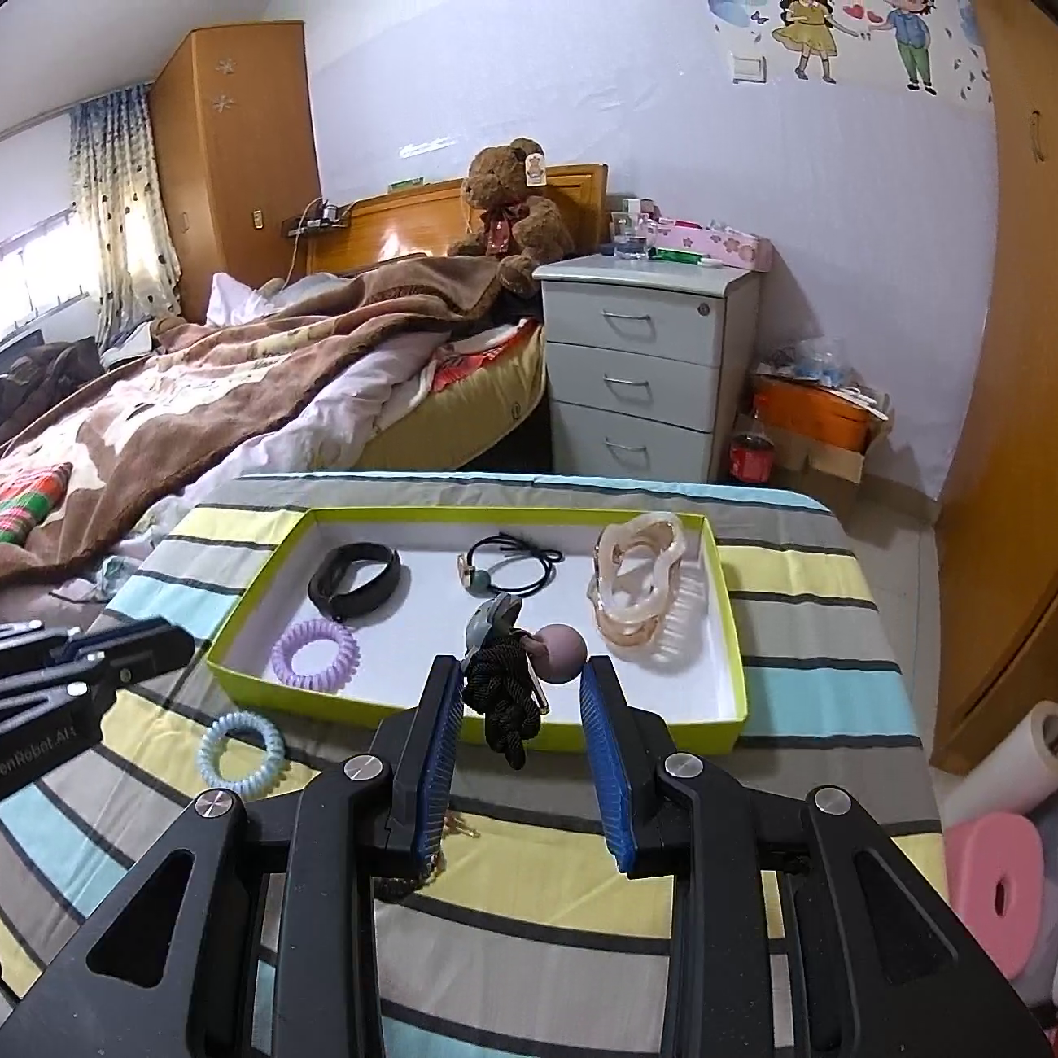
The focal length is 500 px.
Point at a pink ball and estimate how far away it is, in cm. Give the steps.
Location: (559, 652)
Edges: (548, 625), (568, 680)
Size in pixels = √((568 - 548)² + (680 - 625)²) = 59 px
Physical size ≈ 1.5 cm
Depth = focal length × physical size / size in pixels = 500 × 1.5 / 59 = 12.7 cm
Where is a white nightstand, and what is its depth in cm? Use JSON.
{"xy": [649, 343], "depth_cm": 89.1}
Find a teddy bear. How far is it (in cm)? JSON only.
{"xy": [522, 229], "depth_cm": 98.6}
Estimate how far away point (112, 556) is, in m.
0.490
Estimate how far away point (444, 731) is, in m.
0.087
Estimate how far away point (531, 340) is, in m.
1.052
